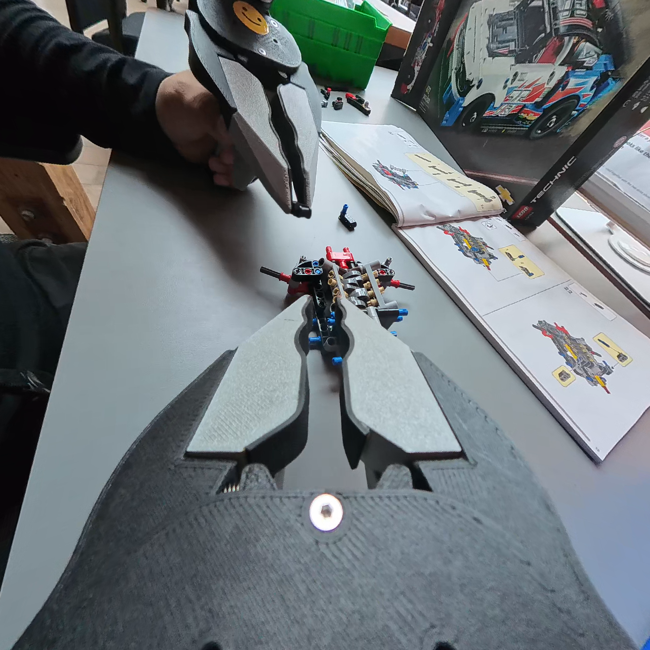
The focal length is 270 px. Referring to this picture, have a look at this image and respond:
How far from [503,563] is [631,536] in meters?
0.235

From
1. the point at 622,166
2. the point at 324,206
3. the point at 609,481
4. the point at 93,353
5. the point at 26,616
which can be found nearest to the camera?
the point at 26,616

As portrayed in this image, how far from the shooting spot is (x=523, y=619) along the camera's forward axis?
3.9 centimetres

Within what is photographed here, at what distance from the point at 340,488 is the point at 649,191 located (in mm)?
482

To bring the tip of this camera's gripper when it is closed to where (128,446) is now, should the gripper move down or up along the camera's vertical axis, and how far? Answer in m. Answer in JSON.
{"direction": "down", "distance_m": 0.076}

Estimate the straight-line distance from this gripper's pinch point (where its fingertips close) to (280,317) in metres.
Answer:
0.044

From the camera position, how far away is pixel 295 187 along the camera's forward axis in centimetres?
18.7

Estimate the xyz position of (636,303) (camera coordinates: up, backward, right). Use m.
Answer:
(0.028, -0.349, 0.399)

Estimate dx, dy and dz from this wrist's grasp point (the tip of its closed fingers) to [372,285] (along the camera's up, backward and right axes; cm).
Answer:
(1.5, -5.1, 3.6)

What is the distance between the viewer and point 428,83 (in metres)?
0.543

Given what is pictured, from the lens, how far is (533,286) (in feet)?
0.993

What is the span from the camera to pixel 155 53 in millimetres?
424

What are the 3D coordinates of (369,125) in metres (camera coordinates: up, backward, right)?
(0.344, -0.469, 0.077)

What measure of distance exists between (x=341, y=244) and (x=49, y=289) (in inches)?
12.20

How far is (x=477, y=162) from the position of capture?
43.0 centimetres

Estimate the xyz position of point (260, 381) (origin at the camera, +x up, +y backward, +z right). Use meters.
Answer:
(-0.017, -0.083, -0.020)

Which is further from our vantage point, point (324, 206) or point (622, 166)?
point (622, 166)

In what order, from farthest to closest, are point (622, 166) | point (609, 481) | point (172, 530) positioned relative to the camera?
point (622, 166)
point (609, 481)
point (172, 530)

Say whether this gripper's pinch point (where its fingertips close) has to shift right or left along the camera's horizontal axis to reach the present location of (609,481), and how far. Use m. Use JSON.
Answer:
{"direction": "right", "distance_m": 0.204}

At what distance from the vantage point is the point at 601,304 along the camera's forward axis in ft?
1.034

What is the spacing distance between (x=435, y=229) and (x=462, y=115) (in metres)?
0.297

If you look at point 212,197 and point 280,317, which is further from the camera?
point 212,197

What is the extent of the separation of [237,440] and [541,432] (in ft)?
0.774

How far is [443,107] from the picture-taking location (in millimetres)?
504

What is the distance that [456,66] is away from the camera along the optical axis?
0.474m

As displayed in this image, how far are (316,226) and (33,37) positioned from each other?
0.903 ft

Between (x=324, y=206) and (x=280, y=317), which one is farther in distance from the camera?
(x=324, y=206)
